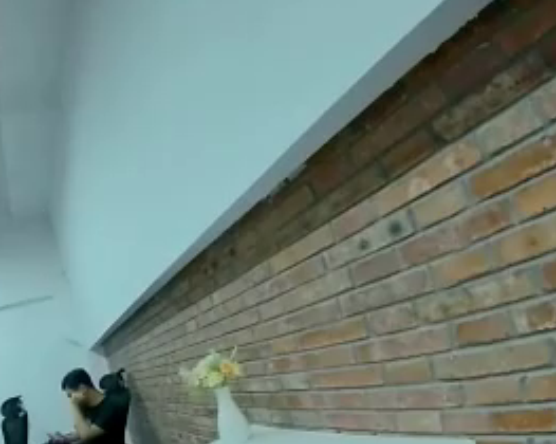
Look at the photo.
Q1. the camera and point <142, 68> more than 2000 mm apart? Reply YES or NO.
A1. NO

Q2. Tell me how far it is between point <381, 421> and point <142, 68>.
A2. 1311 mm

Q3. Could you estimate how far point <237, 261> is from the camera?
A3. 1081 mm

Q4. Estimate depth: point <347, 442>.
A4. 725 mm

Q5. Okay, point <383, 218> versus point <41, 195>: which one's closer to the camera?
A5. point <383, 218>

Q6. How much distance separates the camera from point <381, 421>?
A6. 720 mm

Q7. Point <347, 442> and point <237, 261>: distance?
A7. 638 mm

